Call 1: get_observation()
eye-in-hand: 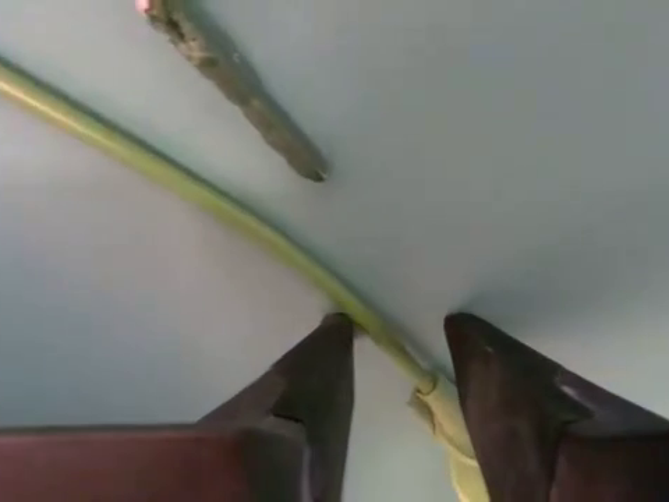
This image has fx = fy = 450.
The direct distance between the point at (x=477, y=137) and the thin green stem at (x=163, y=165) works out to two inches.
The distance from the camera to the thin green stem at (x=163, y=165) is three inches.
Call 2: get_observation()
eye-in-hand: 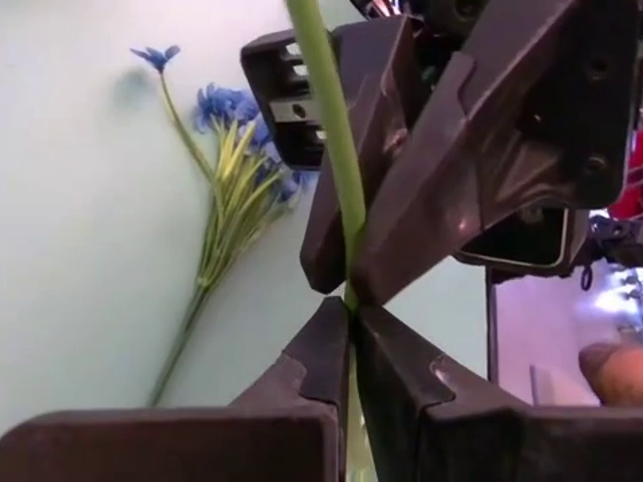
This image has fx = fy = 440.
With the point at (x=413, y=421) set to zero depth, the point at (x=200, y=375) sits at eight inches.
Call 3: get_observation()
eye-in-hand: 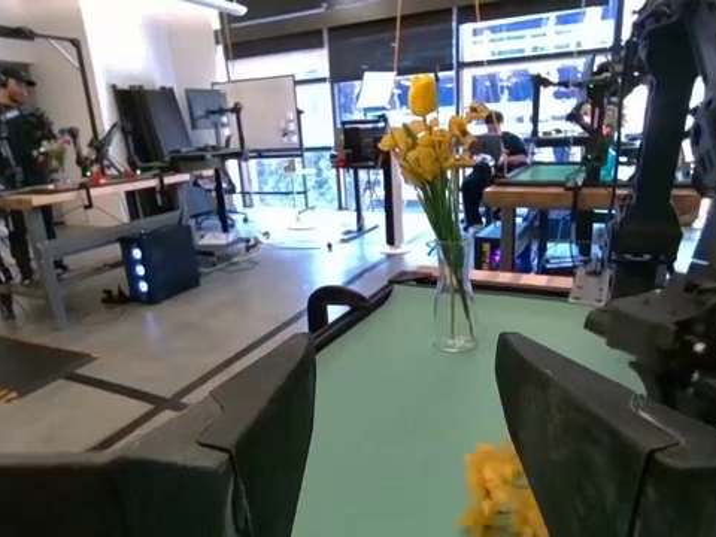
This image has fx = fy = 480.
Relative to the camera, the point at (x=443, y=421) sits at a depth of nineteen inches.
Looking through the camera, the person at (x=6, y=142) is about one hundred twenty-four inches away.
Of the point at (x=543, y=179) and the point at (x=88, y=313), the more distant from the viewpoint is the point at (x=88, y=313).
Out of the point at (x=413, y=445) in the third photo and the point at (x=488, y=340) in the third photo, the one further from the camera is the point at (x=488, y=340) in the third photo.
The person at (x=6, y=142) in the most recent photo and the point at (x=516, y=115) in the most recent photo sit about one hundred forty-seven inches from each other.
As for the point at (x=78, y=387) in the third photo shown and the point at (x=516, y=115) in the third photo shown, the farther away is the point at (x=516, y=115) in the third photo shown.
